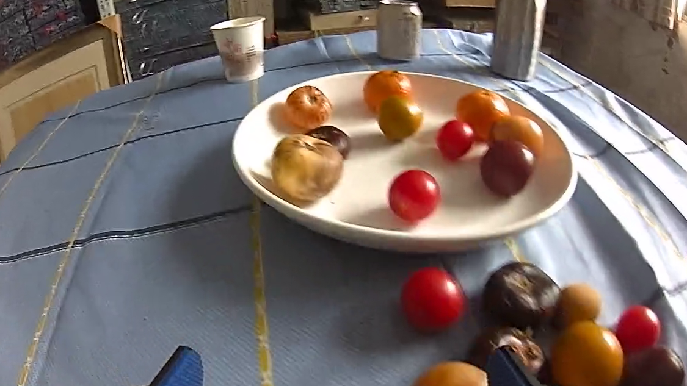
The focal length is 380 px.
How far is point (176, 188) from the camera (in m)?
0.281
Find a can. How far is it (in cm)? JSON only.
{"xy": [398, 19], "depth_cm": 44.8}
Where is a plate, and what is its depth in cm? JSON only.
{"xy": [469, 218], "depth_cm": 22.8}
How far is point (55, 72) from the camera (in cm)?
89.8
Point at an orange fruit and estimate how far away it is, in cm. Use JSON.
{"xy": [381, 85], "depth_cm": 31.9}
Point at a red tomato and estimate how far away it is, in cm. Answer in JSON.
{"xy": [432, 297], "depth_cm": 16.8}
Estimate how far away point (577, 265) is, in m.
0.209
